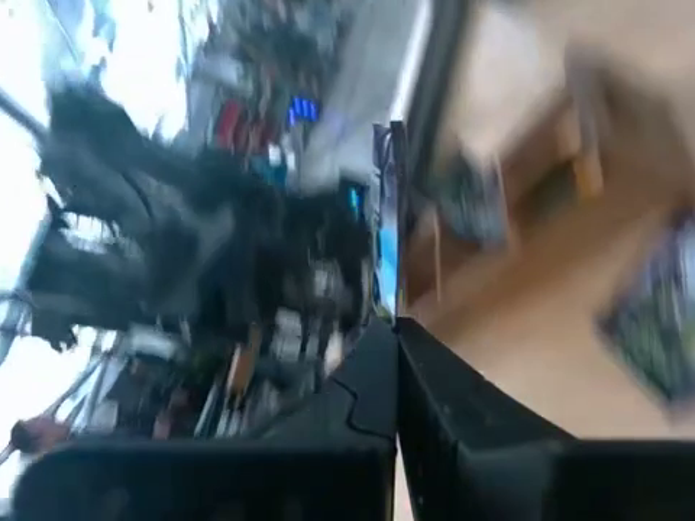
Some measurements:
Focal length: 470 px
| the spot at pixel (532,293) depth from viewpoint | 30.3 centimeters |
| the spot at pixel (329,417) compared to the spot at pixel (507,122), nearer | the spot at pixel (329,417) |
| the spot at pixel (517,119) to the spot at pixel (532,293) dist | 16.5 centimeters |
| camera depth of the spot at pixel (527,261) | 27.1 centimeters |
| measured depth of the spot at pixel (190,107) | 413.1 centimeters |
